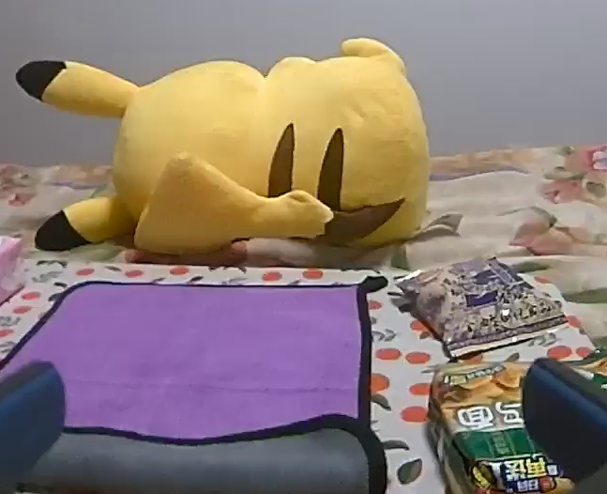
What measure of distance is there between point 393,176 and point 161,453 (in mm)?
468

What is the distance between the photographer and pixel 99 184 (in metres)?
1.122

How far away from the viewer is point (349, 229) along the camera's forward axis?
0.786 meters

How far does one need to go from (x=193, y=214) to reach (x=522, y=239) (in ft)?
1.296

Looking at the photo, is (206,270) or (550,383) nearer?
(550,383)

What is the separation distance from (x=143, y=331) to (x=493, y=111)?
57.31 inches

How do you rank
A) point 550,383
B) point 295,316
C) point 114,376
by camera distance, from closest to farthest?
point 550,383 < point 114,376 < point 295,316

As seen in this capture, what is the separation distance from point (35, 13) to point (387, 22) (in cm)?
102.9

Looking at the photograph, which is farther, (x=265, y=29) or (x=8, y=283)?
(x=265, y=29)

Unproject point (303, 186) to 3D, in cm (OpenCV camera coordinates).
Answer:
(0.0, -6.9, 78.9)

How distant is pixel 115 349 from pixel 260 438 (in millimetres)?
192

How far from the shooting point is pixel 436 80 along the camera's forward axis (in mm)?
1806

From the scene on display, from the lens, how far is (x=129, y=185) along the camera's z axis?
81.6 centimetres

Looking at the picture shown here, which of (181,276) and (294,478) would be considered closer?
(294,478)

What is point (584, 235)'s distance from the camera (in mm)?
835

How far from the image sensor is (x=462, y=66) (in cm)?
178.5

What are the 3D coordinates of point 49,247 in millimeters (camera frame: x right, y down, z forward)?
(-332, 3, 866)

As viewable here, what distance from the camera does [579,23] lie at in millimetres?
1702

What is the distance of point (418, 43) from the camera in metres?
1.779

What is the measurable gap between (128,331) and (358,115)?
1.166 ft

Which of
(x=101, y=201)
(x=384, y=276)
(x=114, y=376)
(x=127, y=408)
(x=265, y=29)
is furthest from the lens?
(x=265, y=29)

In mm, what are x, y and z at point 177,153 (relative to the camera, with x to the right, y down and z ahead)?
(-144, -107, 784)

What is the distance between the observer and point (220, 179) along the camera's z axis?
28.61 inches
